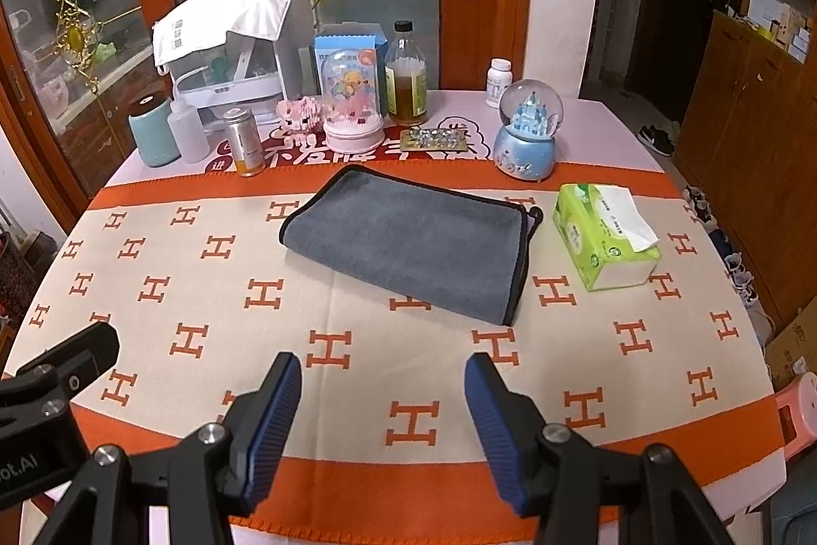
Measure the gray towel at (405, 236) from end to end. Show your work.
True size ≈ 30.3 cm
Edges: (297, 208), (528, 269)
Apparent size = √((528 - 297)² + (269 - 208)²) = 239 px
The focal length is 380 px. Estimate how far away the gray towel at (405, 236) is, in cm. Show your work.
Depth = focal length × true size / apparent size = 380 × 30.3 / 239 = 48.2 cm
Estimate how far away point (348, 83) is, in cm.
64.0
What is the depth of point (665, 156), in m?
1.863
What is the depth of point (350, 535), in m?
0.259
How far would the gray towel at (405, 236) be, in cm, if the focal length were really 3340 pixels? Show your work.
Depth = focal length × true size / apparent size = 3340 × 30.3 / 239 = 423.4 cm
